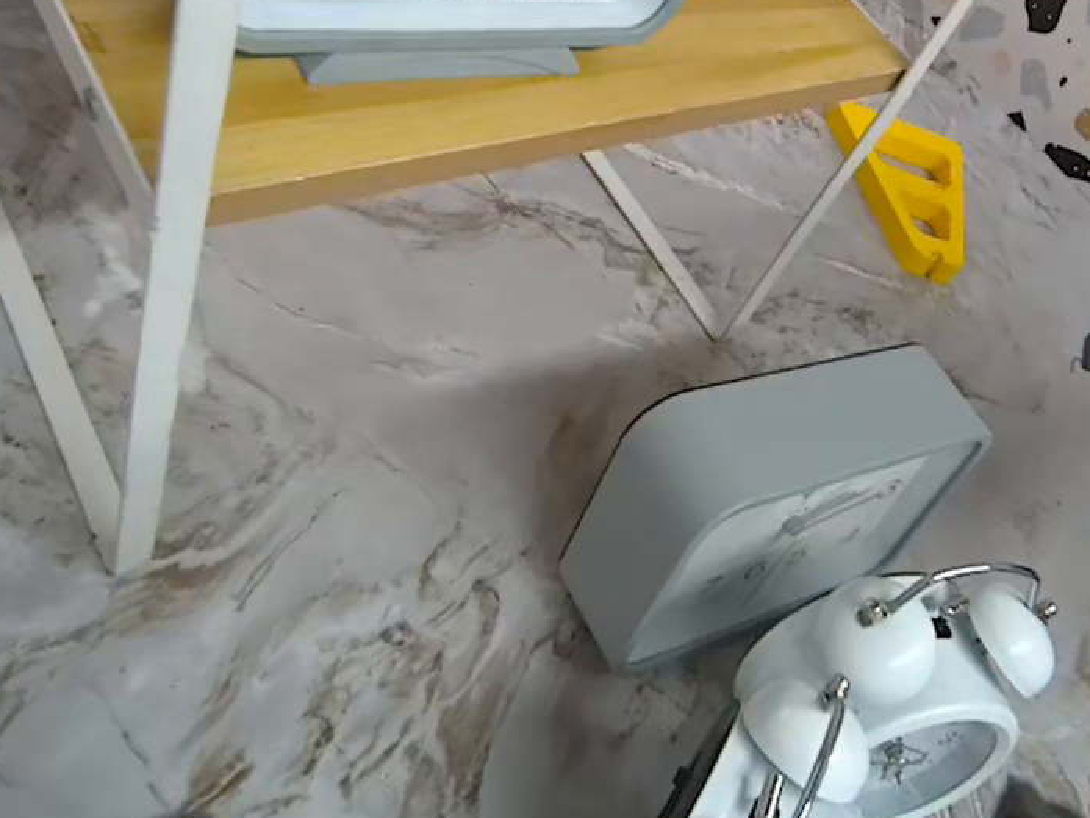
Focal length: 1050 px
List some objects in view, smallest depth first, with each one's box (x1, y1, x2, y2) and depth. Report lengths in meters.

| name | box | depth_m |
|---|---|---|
| gray square clock | [561, 344, 991, 669] | 0.313 |
| yellow plastic part | [826, 102, 966, 283] | 0.638 |

